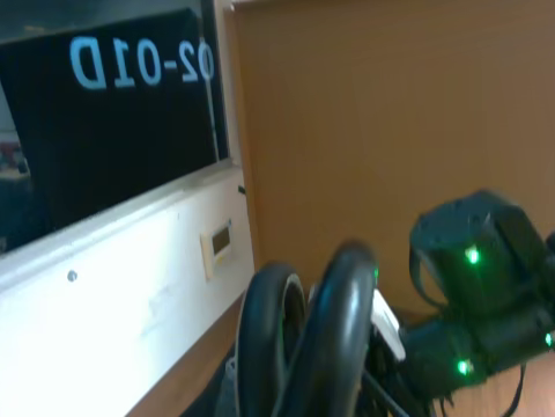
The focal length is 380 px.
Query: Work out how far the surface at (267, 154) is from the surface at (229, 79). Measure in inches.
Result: 8.9 in
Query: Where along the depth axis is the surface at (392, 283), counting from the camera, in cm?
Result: 101.3 cm
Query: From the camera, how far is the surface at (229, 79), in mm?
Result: 1014 mm
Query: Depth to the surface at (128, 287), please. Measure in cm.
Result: 73.1 cm
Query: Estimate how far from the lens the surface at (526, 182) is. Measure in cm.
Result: 81.2 cm
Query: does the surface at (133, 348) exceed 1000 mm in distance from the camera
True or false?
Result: False
